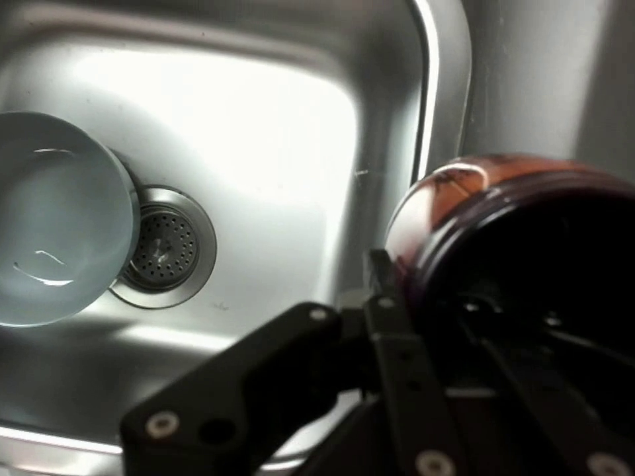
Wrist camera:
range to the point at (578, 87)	34.5 cm
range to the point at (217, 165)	47.1 cm
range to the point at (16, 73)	45.5 cm
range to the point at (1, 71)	45.2 cm
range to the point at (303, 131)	47.1 cm
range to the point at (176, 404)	9.0 cm
